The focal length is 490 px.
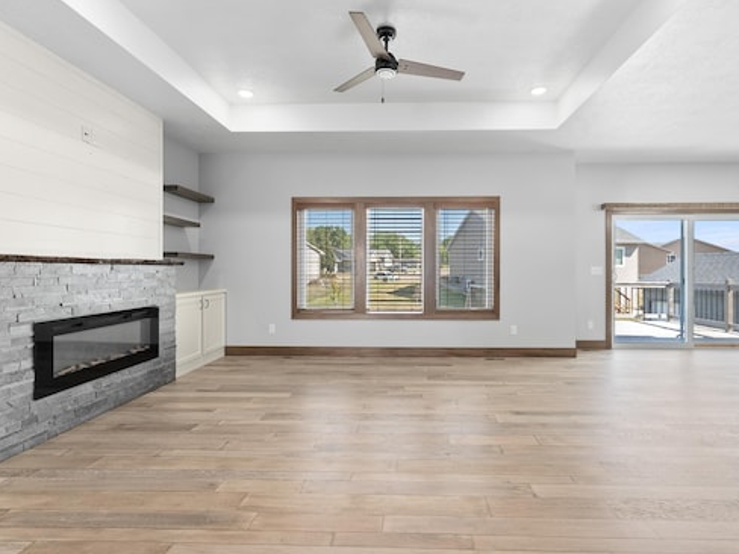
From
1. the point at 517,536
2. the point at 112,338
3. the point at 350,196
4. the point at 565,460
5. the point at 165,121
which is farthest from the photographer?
the point at 350,196

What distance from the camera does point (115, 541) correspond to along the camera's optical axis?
2104 millimetres

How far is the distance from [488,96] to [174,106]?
311 cm

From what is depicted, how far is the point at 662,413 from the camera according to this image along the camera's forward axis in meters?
3.70

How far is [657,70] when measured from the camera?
11.9 ft

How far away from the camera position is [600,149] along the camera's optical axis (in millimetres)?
5951

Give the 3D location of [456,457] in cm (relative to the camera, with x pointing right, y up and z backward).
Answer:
(53, -109, -291)

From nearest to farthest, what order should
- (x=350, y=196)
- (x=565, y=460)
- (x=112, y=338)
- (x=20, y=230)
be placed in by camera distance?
1. (x=565, y=460)
2. (x=20, y=230)
3. (x=112, y=338)
4. (x=350, y=196)

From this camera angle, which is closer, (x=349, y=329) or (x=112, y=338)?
(x=112, y=338)

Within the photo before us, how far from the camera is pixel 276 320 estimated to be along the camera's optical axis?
6514mm

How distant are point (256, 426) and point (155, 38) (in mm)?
3083

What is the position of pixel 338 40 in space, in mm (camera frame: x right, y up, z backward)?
(-240, 1885, -3861)

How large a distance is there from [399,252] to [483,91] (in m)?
2.39

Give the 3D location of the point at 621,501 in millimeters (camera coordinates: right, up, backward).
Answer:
(1229, -1094, -2302)

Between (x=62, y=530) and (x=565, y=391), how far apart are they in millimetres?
3889

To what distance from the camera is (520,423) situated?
3541mm

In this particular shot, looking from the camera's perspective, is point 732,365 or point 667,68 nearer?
point 667,68

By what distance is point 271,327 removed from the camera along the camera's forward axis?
6523mm

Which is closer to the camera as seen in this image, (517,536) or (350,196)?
(517,536)

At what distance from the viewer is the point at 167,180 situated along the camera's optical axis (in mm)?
5839

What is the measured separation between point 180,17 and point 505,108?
3272 millimetres

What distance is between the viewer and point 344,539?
2.06 m

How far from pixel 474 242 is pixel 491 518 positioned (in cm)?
460
